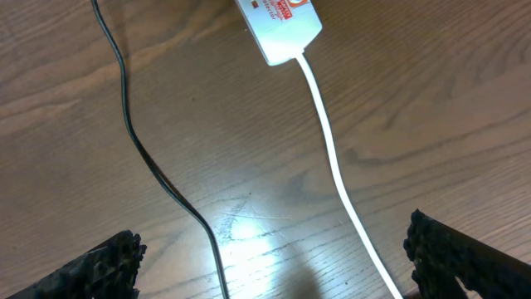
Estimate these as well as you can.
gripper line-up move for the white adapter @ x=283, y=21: Right 0.7 in / up 3.0 in
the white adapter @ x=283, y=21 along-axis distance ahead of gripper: 8.5 in
